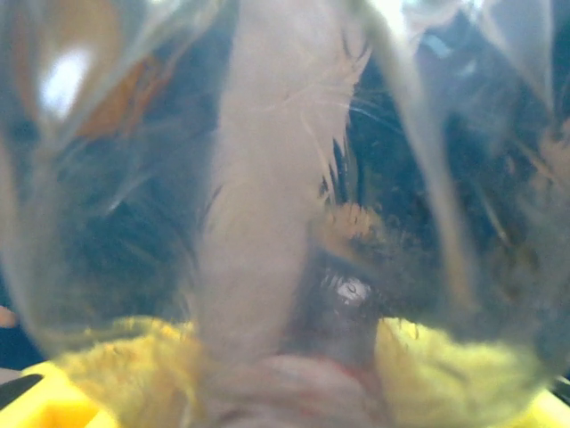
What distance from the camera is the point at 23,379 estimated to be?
0.06m

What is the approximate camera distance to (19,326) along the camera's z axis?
0.44 meters

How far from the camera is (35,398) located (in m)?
0.06

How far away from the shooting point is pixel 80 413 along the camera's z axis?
0.06 metres
